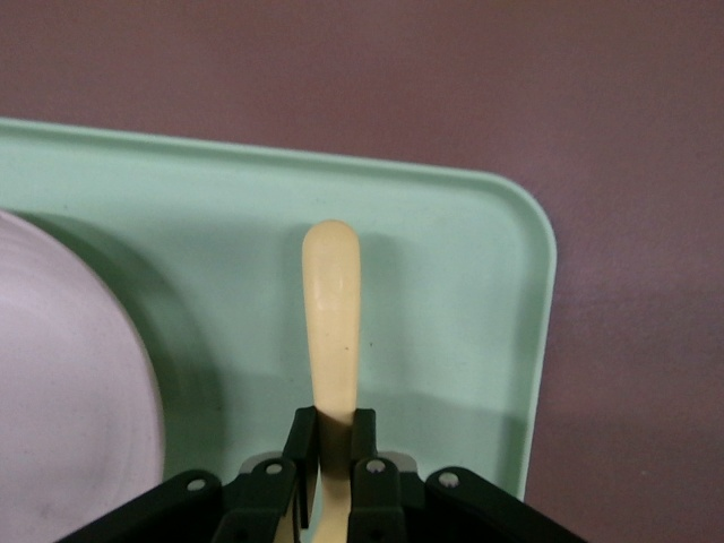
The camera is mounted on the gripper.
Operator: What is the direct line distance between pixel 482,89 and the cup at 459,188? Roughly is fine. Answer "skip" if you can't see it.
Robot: skip
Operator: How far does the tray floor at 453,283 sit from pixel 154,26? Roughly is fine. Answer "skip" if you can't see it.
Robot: 7 inches
